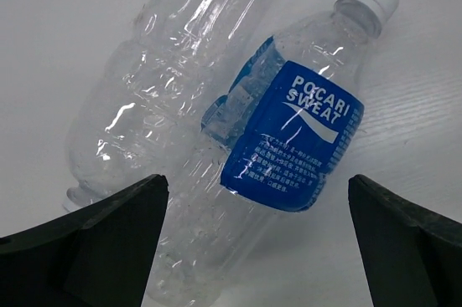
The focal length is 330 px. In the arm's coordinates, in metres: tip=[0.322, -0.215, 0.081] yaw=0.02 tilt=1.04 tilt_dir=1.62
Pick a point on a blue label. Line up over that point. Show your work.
Blue label: pixel (293, 136)
Spot straight below the gripper: (257, 180)
Offset right in the image ≈ 0.016 m
Offset up in the image ≈ 0.021 m
Image right, in the arm's axes = (cos(yaw), sin(yaw)) = (cos(0.02), sin(0.02)) = (1.000, 0.020)
Image up, in the arm's axes = (-sin(yaw), cos(yaw)) = (-0.020, 1.000)
Move = offset right × image right + offset up × image up = 0.016 × (1.000, 0.020) + 0.021 × (-0.020, 1.000) = (0.016, 0.021) m
Goal = tip + move = (0.322, -0.215) + (0.016, 0.021) = (0.338, -0.194) m
Distance to move = √(0.016² + 0.021²) = 0.026 m
Lined up before the move (within 0.02 m)? 0.026 ≥ 0.02, so no
